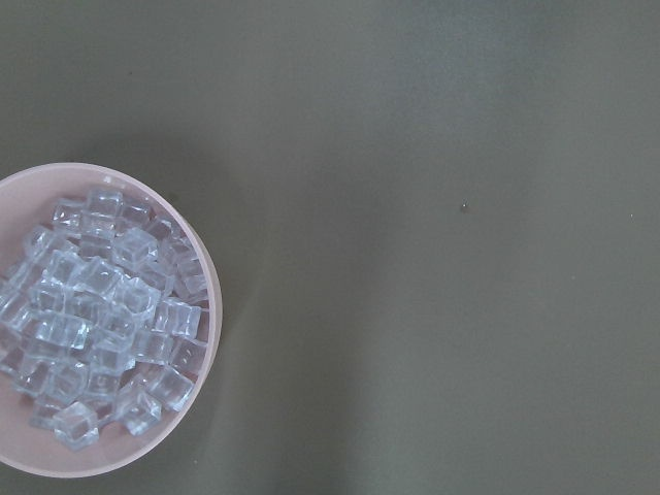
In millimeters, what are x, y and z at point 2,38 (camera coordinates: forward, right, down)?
(420, -292, -184)

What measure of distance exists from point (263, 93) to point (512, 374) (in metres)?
0.300

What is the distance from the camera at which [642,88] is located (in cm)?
36.7

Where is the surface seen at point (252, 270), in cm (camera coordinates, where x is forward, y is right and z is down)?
(38.9, -6.5, 2.0)

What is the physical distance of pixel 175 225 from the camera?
34.2cm

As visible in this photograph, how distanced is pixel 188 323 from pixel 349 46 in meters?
0.252

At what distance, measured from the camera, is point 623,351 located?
360mm

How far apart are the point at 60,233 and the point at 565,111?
0.394m

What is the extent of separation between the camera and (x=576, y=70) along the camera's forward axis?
0.373m

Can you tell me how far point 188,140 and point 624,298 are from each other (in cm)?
36.8

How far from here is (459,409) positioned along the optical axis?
36.9cm

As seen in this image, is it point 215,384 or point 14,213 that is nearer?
point 14,213

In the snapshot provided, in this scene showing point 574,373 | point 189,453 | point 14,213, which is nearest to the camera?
point 14,213

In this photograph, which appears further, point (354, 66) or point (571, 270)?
point (354, 66)

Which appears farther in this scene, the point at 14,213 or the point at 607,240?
the point at 607,240

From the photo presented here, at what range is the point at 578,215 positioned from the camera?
0.367 metres

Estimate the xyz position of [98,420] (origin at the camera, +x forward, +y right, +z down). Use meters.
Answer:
(0.335, -0.164, 0.123)

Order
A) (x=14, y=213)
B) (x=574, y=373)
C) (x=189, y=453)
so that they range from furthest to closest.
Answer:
(x=189, y=453) > (x=574, y=373) > (x=14, y=213)

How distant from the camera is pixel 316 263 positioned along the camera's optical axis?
1.262 ft

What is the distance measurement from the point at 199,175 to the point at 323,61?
13.9 centimetres

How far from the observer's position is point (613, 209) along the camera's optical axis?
365 millimetres

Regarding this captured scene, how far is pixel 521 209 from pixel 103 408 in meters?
0.343

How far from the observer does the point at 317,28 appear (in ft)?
1.292
